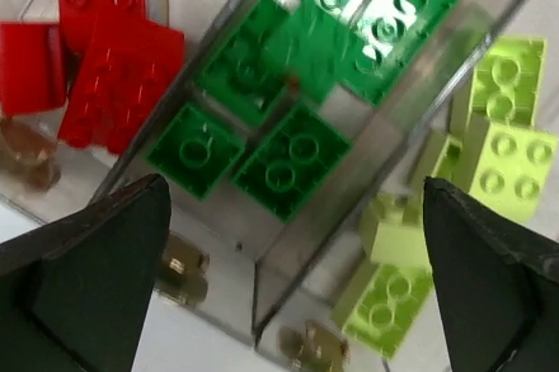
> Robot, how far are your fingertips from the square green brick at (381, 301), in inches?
4.7
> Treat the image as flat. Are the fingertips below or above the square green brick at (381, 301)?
above
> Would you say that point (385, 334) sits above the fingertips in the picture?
no
